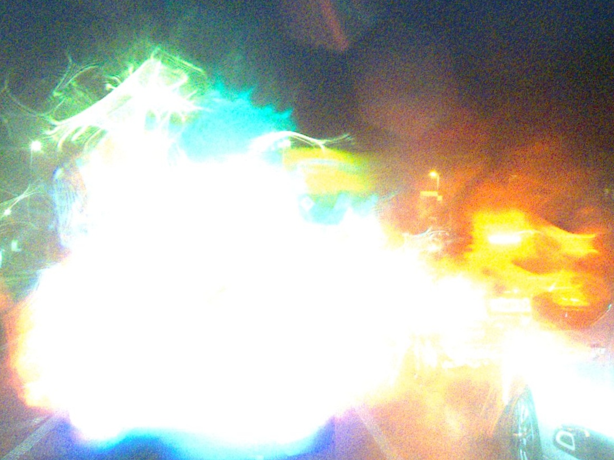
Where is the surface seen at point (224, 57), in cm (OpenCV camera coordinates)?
(-50, -100, 557)

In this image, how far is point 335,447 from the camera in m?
5.59

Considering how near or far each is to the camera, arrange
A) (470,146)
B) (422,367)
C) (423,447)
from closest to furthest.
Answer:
(423,447) → (422,367) → (470,146)

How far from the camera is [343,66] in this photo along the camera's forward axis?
49.5 m

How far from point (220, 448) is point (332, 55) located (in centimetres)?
4520

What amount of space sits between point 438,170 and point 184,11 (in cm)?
4086

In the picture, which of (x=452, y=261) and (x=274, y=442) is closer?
(x=274, y=442)

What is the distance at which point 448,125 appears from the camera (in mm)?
48432

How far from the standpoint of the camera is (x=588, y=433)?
16.9 feet

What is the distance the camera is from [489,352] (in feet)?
32.5

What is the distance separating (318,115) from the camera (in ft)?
164

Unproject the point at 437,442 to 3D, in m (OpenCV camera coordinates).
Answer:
(1.06, 1.65, 7.48)

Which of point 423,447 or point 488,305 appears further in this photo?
point 488,305

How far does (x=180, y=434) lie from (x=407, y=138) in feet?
149

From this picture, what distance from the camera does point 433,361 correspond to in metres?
9.89

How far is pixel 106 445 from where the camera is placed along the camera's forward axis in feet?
18.0

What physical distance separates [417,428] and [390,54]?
43.0 metres

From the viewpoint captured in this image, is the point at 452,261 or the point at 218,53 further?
the point at 452,261

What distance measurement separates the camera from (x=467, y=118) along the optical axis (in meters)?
48.9

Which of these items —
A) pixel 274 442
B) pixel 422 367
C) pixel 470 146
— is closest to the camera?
pixel 274 442

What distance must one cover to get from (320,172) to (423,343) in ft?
132

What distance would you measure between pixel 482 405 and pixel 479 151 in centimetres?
3947

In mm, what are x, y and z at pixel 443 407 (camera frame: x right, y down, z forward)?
(1396, 1733, 9413)
